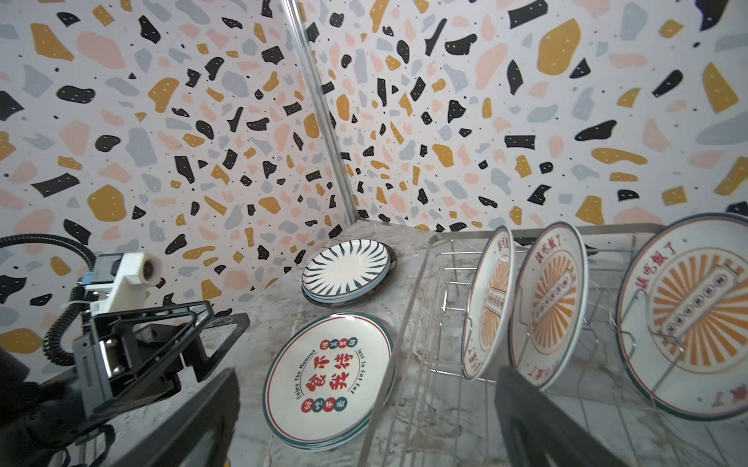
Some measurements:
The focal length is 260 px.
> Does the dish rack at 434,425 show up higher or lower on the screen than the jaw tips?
lower
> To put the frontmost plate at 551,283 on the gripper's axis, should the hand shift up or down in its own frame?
down
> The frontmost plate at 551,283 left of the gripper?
no
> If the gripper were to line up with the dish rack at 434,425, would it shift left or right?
right
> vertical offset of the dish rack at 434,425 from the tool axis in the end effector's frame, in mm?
down by 250 mm
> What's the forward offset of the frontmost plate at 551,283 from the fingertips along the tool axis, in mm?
188 mm
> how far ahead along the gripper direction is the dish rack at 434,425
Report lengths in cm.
12.1 cm
